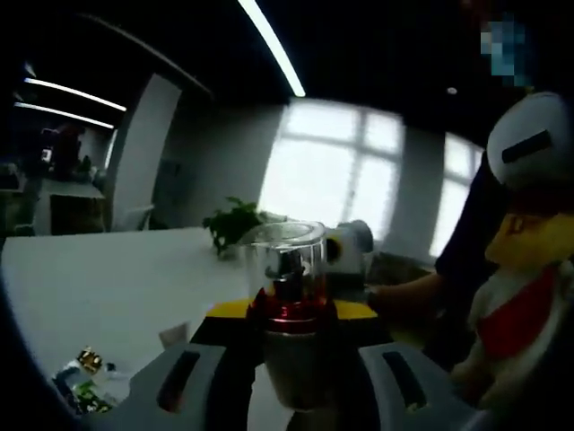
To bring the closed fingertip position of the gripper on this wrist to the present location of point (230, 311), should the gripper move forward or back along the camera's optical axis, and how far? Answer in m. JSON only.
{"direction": "back", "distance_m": 0.035}

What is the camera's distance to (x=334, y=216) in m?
2.38

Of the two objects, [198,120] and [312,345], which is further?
[198,120]

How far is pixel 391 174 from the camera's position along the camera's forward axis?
2.17m

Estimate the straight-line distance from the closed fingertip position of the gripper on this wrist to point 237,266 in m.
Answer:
0.93

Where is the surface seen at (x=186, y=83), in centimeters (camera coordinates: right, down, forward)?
(-174.0, -216.8, 222.8)

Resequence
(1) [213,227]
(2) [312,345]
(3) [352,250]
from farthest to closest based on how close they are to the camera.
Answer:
(1) [213,227] > (3) [352,250] > (2) [312,345]

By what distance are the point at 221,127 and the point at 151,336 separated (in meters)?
3.18

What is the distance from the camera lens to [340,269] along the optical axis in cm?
18.2

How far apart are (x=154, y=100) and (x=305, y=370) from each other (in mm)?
3246

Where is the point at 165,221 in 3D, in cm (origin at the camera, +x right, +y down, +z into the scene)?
(-238.0, 12.4, 303.9)

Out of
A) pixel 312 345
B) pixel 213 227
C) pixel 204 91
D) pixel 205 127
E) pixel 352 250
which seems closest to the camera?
pixel 312 345

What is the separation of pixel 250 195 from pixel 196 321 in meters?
2.32

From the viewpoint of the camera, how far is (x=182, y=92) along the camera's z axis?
90.91 inches

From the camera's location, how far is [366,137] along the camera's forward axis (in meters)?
2.26

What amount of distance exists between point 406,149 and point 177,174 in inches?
146.75

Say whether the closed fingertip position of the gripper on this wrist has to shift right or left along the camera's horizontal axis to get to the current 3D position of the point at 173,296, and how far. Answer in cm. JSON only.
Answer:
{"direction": "left", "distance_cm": 40.2}

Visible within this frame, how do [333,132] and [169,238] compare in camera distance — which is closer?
[169,238]

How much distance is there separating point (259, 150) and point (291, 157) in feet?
1.63

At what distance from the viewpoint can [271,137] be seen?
2.61m

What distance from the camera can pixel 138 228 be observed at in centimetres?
108.4

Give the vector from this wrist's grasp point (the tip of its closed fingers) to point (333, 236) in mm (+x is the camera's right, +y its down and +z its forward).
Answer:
(44, -29, 61)

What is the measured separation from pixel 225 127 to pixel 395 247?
3.11m

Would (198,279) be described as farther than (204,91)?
No

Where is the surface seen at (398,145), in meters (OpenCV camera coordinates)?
(1.427, -0.928, 2.137)

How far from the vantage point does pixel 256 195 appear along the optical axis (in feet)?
8.70

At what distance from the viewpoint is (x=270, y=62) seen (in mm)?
2017
